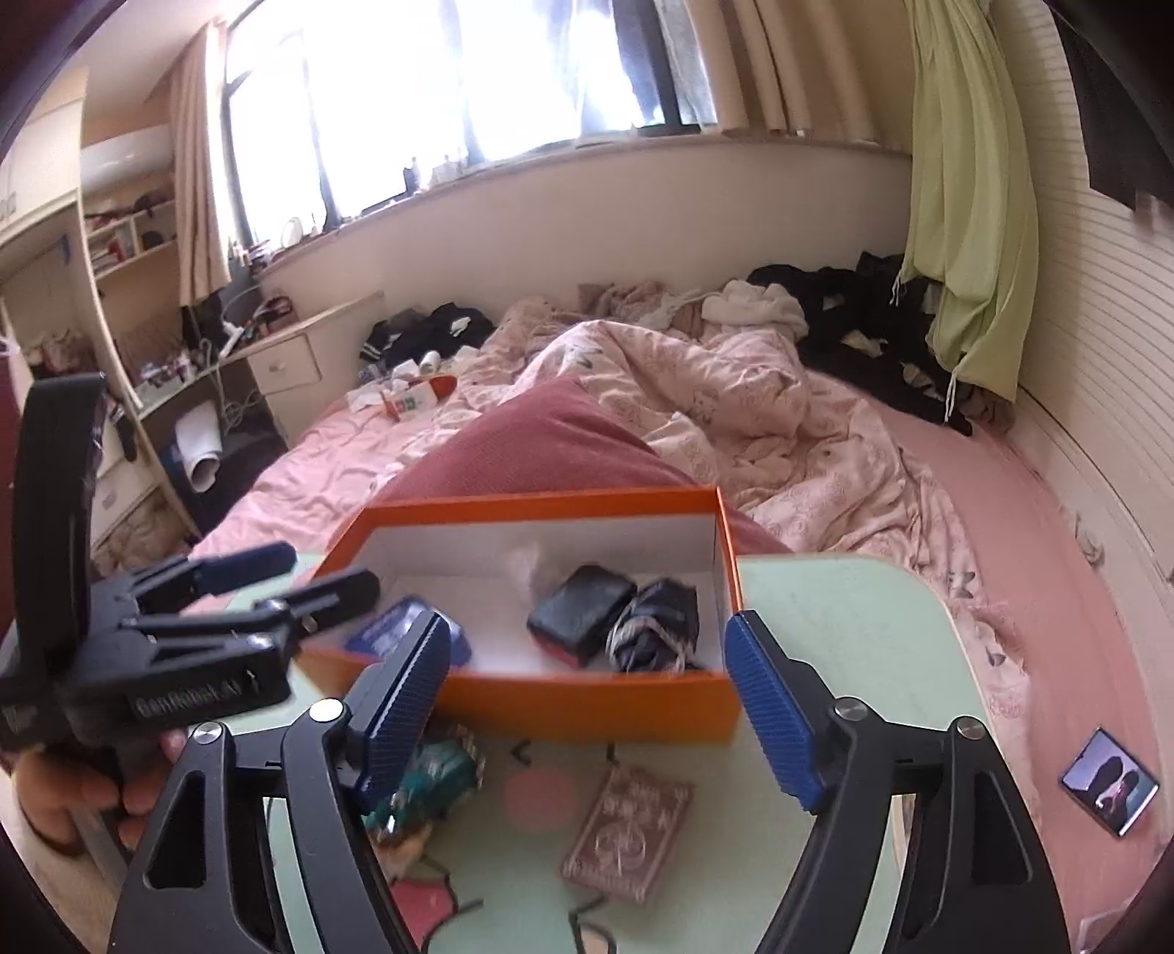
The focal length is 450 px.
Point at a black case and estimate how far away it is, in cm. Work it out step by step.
Pixel: (580, 606)
Edge pixels: (552, 654), (604, 568)
Span in pixels = sqrt((604 - 552)^2 + (654 - 568)^2) = 100 px
True span: about 6.0 cm
Depth = focal length * true span / span in pixels = 450 * 6.0 / 100 = 27.0 cm
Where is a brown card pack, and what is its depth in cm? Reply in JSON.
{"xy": [628, 832], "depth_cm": 16.0}
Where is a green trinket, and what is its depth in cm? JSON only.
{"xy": [433, 777], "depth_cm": 16.4}
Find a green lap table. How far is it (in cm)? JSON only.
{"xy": [843, 608], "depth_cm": 24.2}
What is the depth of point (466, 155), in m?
1.124
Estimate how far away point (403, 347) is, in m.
1.391
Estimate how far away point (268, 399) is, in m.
1.515
